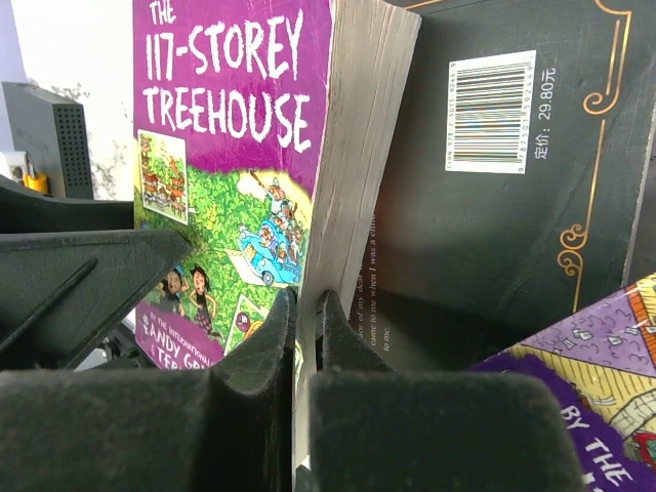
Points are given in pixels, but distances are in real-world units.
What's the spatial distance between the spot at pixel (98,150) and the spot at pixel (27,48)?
The direct distance between the spot at pixel (98,150) and the spot at pixel (27,48) works out to 19 centimetres.
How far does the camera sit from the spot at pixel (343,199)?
The picture puts the spot at pixel (343,199) at a depth of 13 centimetres.
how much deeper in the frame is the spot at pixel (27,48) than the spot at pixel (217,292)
From the viewpoint, the spot at pixel (27,48) is farther than the spot at pixel (217,292) by approximately 27 centimetres.
